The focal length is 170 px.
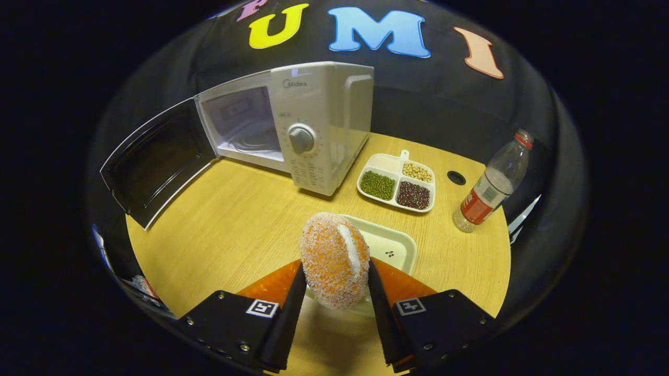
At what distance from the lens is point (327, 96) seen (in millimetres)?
160

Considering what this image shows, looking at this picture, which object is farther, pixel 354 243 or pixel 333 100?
pixel 333 100

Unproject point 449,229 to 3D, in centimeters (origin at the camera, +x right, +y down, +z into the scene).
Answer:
(21.2, 8.1, 24.9)

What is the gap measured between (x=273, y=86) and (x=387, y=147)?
361 mm

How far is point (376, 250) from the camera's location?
0.23 metres

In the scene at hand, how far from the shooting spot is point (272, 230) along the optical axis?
10.45 inches

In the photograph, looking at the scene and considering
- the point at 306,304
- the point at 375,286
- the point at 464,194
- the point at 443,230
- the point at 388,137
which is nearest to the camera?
the point at 375,286

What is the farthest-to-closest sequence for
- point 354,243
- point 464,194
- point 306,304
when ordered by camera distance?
point 464,194
point 306,304
point 354,243

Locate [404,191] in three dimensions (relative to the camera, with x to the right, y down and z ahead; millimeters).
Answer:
(138, 0, 312)

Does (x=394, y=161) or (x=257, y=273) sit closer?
(x=257, y=273)

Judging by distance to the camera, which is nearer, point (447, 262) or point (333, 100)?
point (333, 100)

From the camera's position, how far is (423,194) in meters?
0.30

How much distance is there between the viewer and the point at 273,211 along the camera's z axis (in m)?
0.29

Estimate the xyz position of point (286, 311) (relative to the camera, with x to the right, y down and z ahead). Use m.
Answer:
(-0.026, 0.072, 0.063)

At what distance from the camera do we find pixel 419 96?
0.42m

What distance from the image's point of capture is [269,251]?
0.770ft

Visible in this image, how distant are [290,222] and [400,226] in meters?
0.19

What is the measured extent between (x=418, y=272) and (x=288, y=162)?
0.945ft

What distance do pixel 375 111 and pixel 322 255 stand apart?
57.8 cm

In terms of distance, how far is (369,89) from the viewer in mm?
304

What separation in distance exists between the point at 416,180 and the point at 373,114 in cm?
35.7

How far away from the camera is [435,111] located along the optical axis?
1.412 feet

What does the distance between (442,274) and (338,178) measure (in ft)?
0.86
